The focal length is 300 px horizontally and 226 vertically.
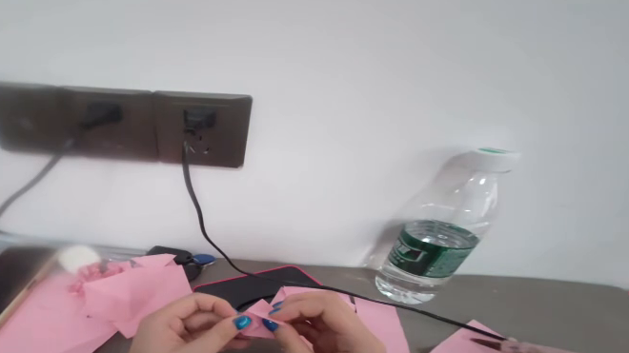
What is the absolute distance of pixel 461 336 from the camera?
12.63 inches

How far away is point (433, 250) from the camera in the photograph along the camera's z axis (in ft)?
1.06

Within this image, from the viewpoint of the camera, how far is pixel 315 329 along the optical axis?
0.766 feet

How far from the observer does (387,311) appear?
0.34 meters

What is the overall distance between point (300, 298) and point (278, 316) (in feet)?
0.08

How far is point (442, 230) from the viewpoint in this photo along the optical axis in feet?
1.15

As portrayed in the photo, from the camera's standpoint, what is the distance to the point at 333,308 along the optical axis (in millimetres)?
208

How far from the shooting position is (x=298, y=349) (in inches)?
7.51

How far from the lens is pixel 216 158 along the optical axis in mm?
284

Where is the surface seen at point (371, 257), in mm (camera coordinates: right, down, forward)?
(73, 142, 414)

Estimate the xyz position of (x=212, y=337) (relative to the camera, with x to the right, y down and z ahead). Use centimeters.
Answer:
(-6.7, 15.3, 18.1)

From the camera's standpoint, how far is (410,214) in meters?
0.35

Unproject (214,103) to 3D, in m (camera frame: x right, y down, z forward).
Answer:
(-0.081, -0.079, 0.252)
